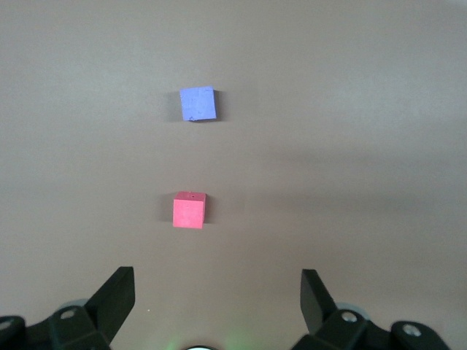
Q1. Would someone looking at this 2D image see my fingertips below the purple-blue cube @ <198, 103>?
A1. yes

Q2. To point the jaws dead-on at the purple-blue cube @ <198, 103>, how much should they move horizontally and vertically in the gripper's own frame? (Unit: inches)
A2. left 2.4 in, then up 6.6 in

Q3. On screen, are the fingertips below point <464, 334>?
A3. no

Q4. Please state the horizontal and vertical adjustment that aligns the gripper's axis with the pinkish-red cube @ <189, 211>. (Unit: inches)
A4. left 3.3 in, then down 1.6 in

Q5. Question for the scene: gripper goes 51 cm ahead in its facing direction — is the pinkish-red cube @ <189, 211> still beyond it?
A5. no

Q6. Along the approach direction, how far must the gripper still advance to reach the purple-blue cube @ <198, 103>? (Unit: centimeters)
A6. 38.2 cm

